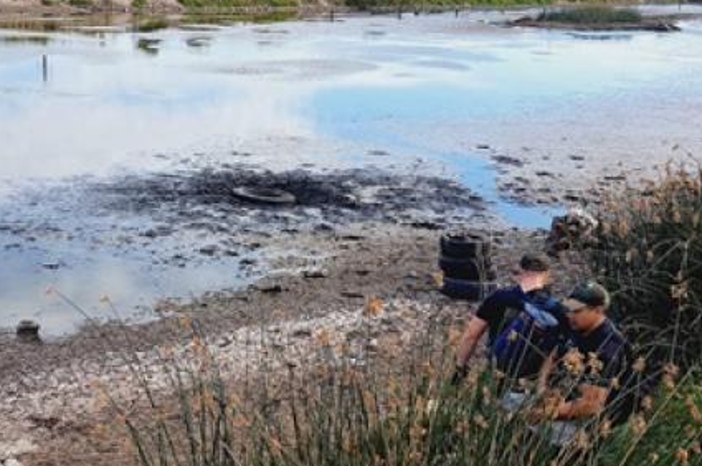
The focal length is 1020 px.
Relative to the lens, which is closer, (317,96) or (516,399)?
(516,399)

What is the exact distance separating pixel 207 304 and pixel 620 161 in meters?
9.50

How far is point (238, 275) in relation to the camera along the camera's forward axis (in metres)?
9.89

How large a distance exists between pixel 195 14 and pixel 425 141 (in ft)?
124

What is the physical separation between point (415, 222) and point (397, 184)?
6.65ft

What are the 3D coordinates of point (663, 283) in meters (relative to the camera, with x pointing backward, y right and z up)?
(-7.14, 2.13, -0.35)

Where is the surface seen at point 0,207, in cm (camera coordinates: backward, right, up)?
(-1206, -421, 31)

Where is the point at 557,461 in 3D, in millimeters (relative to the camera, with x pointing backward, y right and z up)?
(-3768, 756, -841)

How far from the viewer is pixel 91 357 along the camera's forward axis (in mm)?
7624

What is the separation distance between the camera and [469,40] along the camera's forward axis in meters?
43.6

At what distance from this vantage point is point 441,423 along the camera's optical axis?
3.94 meters

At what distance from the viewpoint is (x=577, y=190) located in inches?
563

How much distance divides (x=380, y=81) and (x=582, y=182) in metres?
11.9

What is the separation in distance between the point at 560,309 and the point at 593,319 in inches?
11.0

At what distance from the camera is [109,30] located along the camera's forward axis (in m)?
38.4

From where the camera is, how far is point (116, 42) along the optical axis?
33306 millimetres

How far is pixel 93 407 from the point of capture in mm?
6631

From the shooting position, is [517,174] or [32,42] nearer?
[517,174]

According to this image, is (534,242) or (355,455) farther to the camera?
(534,242)

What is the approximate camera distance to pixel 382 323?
8.55 m

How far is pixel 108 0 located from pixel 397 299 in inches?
1833

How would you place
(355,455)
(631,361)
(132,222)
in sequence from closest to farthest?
(355,455), (631,361), (132,222)

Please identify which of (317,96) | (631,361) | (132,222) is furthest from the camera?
(317,96)
